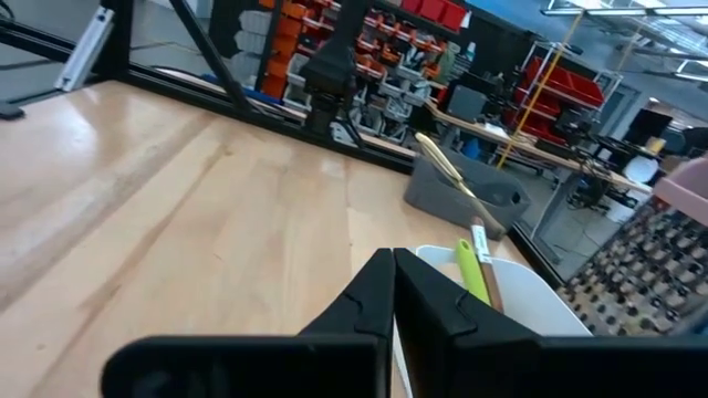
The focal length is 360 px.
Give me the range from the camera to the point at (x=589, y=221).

Maybe 343.1 cm.

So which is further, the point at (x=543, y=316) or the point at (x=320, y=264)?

Looks like the point at (x=320, y=264).

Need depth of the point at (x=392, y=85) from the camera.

213.4 cm.

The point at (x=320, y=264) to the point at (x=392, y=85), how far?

About 193.5 cm, straight-line.

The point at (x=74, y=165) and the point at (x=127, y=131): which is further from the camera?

It's the point at (x=127, y=131).

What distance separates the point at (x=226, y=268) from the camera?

I'd estimate 32.0 cm.

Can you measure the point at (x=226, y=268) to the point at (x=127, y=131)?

Around 28.4 cm.

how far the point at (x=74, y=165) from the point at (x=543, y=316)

Approximately 48.1 cm.

